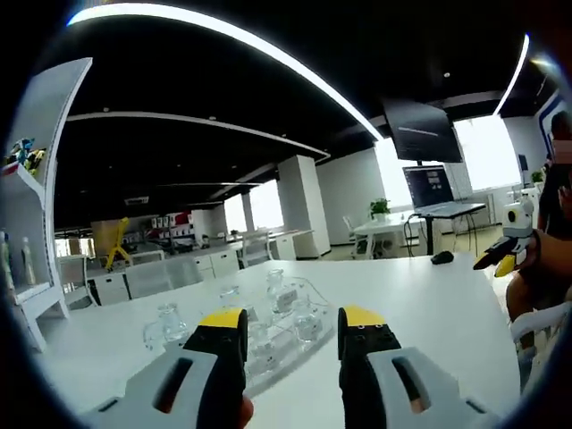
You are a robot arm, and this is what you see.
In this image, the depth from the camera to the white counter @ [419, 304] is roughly 1 foot.
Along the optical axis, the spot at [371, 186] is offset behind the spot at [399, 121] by 13 feet.
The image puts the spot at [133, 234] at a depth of 15 feet.
